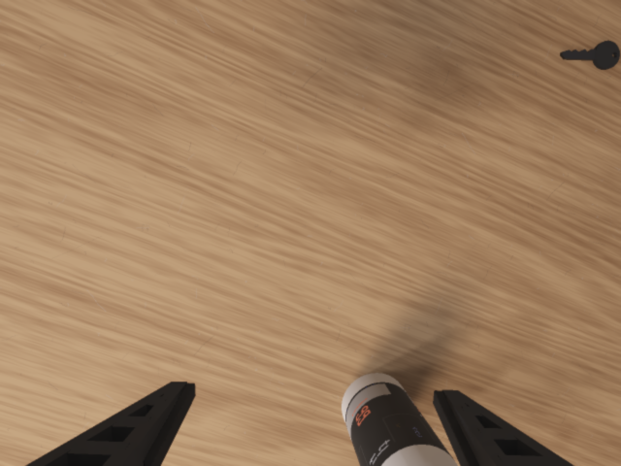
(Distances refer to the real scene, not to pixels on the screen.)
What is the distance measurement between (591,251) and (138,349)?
35.4 cm

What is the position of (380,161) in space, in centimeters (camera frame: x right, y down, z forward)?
(5.1, -5.2, 28.6)

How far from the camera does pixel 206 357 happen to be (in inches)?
11.24

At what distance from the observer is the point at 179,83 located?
0.869ft

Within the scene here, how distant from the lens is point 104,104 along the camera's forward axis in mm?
261

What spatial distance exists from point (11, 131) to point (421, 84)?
280mm

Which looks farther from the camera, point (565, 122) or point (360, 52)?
point (565, 122)

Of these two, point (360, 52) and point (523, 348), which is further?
point (523, 348)

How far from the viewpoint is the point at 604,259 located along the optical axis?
1.031ft

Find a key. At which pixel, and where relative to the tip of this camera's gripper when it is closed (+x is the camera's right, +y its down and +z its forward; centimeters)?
(596, 54), offset (21.3, -17.8, 18.4)

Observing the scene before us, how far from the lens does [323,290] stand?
11.44 inches

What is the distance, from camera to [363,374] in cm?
30.0

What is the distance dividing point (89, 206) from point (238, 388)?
166 millimetres

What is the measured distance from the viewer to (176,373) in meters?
0.284

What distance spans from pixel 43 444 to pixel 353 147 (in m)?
0.306

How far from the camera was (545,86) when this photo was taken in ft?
0.966

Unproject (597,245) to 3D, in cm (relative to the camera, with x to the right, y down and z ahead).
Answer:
(22.8, 1.0, 31.2)
